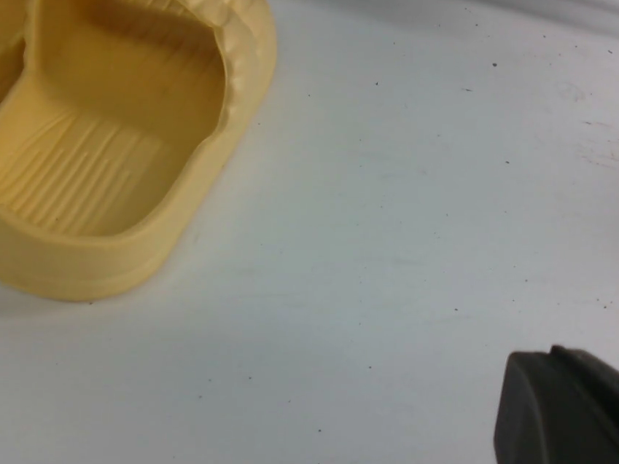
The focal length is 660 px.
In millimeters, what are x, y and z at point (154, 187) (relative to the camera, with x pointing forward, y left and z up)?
(265, 63, 18)

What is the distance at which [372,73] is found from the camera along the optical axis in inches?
15.71

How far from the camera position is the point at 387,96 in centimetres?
38.6

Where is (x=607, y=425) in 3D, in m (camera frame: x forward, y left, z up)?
(0.094, -0.042, -0.027)

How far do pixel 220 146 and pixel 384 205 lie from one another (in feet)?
0.28

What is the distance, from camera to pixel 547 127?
1.329 feet

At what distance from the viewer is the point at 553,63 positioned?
469mm

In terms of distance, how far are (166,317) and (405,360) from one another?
9.2 centimetres

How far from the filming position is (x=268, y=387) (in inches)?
9.05

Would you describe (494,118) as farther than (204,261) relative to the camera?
Yes

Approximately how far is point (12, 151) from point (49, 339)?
0.08 metres

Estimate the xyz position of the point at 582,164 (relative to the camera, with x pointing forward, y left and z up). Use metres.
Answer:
(0.385, -0.157, 0.039)

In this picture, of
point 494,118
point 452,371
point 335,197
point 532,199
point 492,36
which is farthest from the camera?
point 492,36

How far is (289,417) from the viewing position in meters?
0.22

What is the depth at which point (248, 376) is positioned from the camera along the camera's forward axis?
23.1cm

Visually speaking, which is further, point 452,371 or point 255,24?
point 255,24

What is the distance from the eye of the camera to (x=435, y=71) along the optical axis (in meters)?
0.42

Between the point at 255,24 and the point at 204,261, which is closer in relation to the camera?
the point at 204,261

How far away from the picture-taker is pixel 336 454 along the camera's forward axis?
219 mm

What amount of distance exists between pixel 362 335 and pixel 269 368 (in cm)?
4.2

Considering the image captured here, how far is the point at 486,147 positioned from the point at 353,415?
200 mm

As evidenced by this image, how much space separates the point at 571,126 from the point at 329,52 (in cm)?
15.6

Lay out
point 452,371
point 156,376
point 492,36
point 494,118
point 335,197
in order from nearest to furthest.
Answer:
1. point 156,376
2. point 452,371
3. point 335,197
4. point 494,118
5. point 492,36
